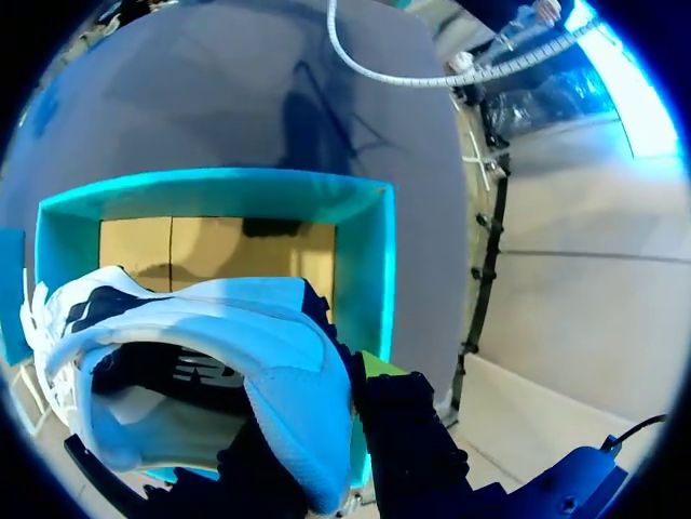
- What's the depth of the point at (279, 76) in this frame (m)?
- 0.252 metres.
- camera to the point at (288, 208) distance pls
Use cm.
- 21.0 centimetres.
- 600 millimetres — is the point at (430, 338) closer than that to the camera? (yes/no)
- Yes.
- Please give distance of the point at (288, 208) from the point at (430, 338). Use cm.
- 29.1 centimetres.
